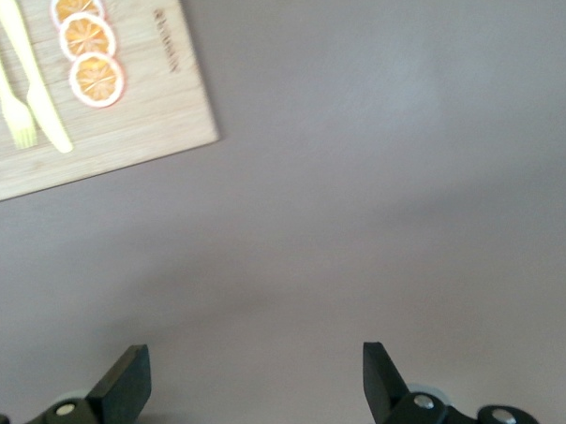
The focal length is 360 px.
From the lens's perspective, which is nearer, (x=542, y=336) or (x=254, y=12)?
(x=254, y=12)

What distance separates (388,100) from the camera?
0.445m

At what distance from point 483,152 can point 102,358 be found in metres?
0.558

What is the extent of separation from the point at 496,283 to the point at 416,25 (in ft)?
1.143

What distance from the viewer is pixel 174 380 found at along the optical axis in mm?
476

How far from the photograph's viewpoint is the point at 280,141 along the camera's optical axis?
1.460ft

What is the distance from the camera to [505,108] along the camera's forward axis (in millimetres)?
455

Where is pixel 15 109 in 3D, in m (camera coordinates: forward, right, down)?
(0.397, -0.296, -0.114)

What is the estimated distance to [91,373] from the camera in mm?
466

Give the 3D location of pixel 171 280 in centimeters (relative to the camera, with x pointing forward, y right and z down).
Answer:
(45.8, -14.2, 8.7)

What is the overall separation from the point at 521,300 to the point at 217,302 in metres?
0.412

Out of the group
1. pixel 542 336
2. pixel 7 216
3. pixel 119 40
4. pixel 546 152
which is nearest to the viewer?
pixel 119 40

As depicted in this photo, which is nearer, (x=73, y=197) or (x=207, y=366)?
(x=73, y=197)

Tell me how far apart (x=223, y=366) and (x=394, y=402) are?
41.4cm

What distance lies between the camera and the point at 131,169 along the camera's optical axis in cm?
43.6

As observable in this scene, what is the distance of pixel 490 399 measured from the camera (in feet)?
1.673

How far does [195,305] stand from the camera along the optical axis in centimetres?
46.6

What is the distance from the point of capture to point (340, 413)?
1.645ft

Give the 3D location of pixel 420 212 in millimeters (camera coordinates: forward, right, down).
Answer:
(467, 177, 1)

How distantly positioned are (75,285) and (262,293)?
236mm

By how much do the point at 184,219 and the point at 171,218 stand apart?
1.6 centimetres

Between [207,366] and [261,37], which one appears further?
[207,366]

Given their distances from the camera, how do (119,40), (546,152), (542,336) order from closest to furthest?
(119,40) < (546,152) < (542,336)
